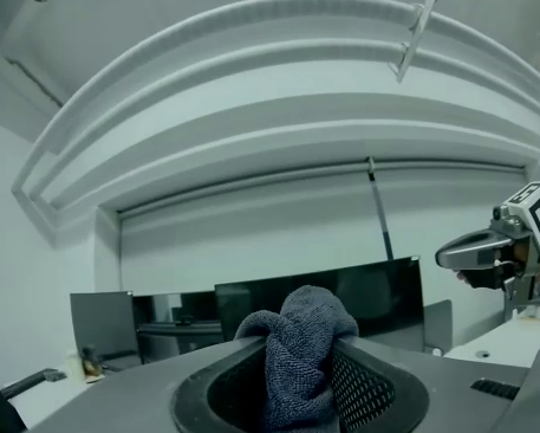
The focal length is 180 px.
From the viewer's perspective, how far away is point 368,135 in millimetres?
804

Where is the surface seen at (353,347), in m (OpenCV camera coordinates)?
(0.041, 0.065, 0.068)

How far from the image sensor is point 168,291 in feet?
3.267

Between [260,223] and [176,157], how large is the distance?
0.609m

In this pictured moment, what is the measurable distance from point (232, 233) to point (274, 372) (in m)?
0.964

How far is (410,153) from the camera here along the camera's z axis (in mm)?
876

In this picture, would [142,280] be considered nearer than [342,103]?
No

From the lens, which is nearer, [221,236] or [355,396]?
[355,396]

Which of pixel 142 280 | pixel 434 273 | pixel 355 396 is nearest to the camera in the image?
pixel 355 396

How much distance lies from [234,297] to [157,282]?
2.788ft

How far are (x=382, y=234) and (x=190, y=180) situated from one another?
1.127 meters

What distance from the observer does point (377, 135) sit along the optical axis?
796 millimetres

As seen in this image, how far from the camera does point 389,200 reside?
897mm

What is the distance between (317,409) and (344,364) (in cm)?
3.4

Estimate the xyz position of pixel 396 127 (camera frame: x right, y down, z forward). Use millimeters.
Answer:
(651, -508, 793)

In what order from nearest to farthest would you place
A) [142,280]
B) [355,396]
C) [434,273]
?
1. [355,396]
2. [434,273]
3. [142,280]

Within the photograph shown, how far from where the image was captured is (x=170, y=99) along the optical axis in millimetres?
921

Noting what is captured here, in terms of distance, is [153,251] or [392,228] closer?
[392,228]

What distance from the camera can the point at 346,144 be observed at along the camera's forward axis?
853 millimetres

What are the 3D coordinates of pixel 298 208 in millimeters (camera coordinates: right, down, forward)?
(155, -44, 982)

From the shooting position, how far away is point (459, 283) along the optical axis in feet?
2.182

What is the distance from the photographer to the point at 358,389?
2.07 inches

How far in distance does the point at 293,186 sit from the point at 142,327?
143.4 cm
